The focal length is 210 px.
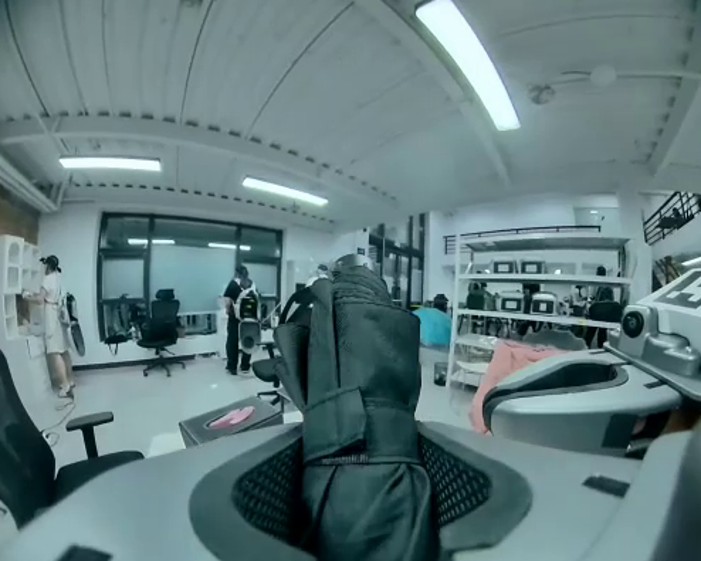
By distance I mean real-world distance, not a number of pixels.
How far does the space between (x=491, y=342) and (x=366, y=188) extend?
2952mm

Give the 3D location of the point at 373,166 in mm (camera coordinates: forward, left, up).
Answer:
(2910, -312, 1608)

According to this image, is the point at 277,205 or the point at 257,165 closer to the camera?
the point at 257,165

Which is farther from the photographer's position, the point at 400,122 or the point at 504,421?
the point at 400,122

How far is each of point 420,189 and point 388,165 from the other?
2.881 feet

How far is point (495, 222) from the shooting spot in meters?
6.133

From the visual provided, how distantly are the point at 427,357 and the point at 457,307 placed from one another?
50.45 inches

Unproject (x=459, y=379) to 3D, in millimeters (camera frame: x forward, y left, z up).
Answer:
(2250, -1332, -1189)

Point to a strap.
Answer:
(355, 429)

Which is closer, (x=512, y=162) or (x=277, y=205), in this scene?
(x=512, y=162)

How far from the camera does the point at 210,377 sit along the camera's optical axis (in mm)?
2573

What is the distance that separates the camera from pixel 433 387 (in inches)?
98.64

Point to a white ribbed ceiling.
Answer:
[264,77]

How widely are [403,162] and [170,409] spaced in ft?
13.199

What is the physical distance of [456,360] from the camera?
2377 mm

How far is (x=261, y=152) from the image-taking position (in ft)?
7.775

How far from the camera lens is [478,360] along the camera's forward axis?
94.28 inches

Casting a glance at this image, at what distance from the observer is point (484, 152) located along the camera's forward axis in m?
2.217

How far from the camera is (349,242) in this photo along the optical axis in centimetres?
582.8
